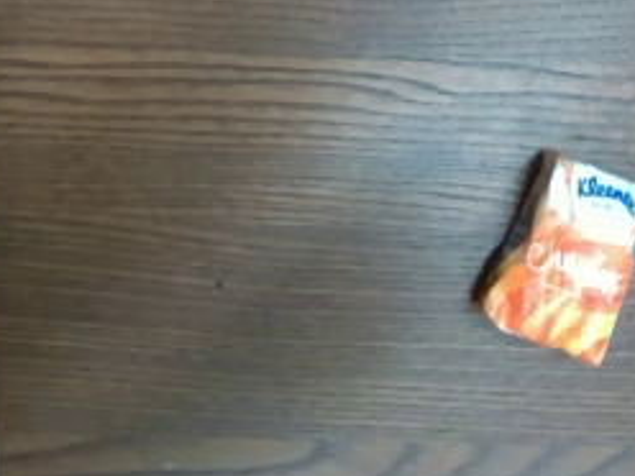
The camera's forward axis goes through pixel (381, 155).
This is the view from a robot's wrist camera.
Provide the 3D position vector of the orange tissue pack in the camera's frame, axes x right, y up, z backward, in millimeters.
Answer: (74, -40, -326)
